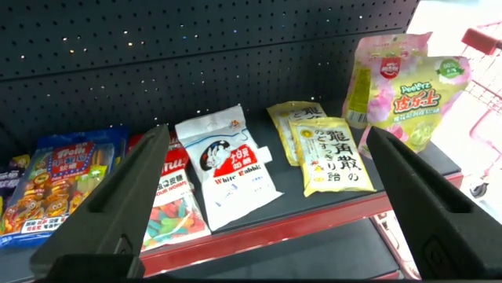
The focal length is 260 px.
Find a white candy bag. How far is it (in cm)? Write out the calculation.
Position in the image: (228, 170)
Edge pixels: (197, 177), (269, 152)
Span in the image = √((269 - 197)² + (177 - 152)²) = 76 px
True span ≈ 14.8 cm
Distance from the camera = focal length · true span / span in the image = 260 · 14.8 / 76 = 50.6 cm
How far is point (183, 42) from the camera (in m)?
0.498
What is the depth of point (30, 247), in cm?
40.6
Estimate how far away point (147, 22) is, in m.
0.459
